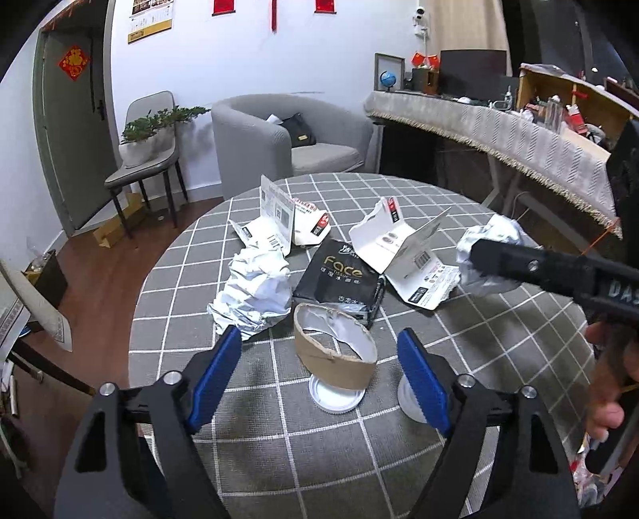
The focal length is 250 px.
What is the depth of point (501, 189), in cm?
90.8
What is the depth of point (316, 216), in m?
0.252
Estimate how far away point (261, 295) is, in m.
0.140
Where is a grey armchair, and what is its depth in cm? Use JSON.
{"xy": [251, 146], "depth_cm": 80.6}
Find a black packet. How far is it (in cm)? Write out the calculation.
Location: (338, 280)
Edges: (306, 268), (383, 294)
Size in pixels = sqrt((383 - 306)**2 + (294 - 268)**2) = 81 px
Physical size ~ 5.8 cm
Depth = focal length * physical size / size in pixels = 250 * 5.8 / 81 = 17.9 cm
